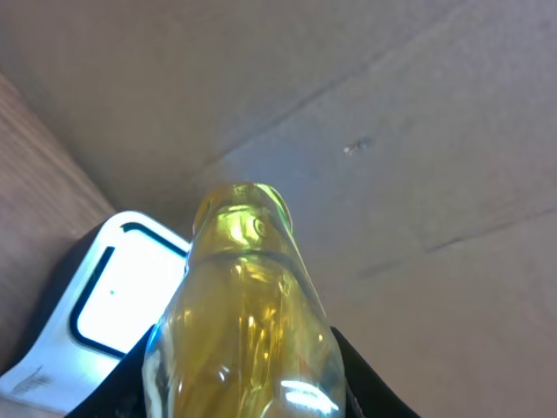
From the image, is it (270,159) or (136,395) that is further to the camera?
(270,159)

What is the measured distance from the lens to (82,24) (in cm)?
30.1

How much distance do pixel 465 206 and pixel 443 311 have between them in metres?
0.096

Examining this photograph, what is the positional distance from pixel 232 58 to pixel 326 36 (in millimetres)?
71

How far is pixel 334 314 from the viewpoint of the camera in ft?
1.152

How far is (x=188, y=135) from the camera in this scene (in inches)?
12.43

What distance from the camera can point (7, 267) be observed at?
258 mm

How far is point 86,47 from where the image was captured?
30.8 centimetres

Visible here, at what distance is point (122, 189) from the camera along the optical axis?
1.180 feet

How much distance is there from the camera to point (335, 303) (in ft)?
1.132

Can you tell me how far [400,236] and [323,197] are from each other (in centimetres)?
6.6

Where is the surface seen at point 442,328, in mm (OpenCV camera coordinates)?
(136, 99, 320)

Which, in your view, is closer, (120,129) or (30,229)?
(30,229)

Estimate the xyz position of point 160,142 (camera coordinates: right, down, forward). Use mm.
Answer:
(-104, -59, 327)

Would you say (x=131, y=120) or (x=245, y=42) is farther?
(x=131, y=120)

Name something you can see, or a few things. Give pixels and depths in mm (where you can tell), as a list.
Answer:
- white scanner (103, 308): 234 mm
- yellow bottle (241, 314)

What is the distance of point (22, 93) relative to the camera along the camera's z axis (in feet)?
1.073

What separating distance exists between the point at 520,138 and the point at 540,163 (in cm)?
2.0
